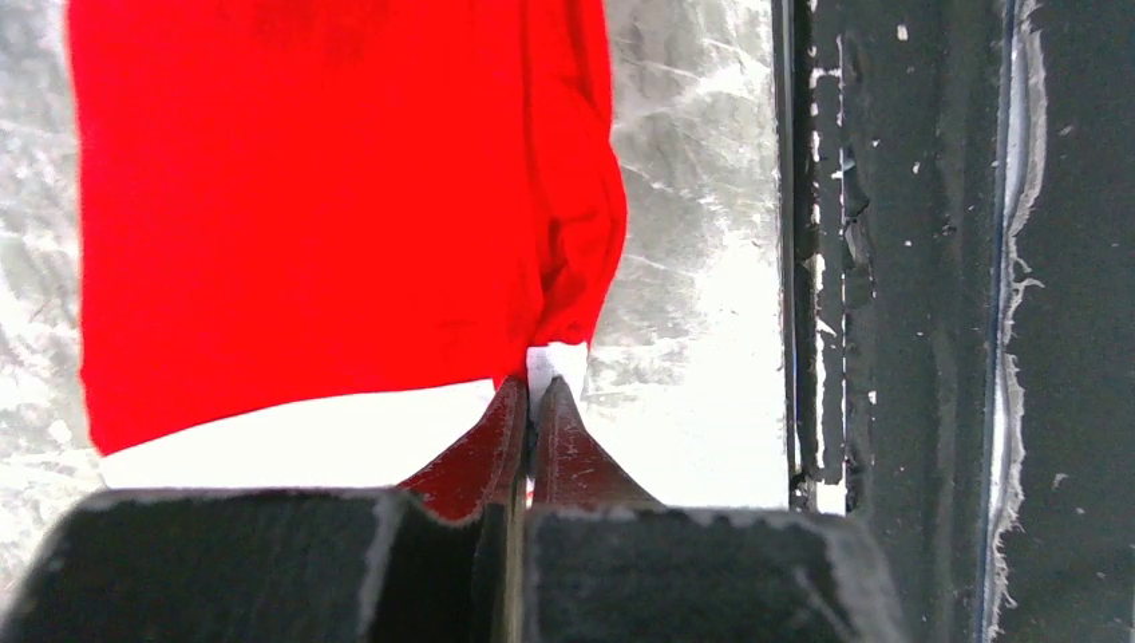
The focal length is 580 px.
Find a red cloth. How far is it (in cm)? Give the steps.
Pixel: (352, 215)
Edges: (80, 227), (624, 206)
Apparent span = √((624 − 80)² + (227 − 206)²) = 544 px
Real span ≈ 17.0 cm
Distance from the camera = focal length × real span / apparent span = 580 × 17.0 / 544 = 18.1 cm
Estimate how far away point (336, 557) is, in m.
0.032
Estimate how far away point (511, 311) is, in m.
0.173
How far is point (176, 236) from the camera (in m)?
0.182
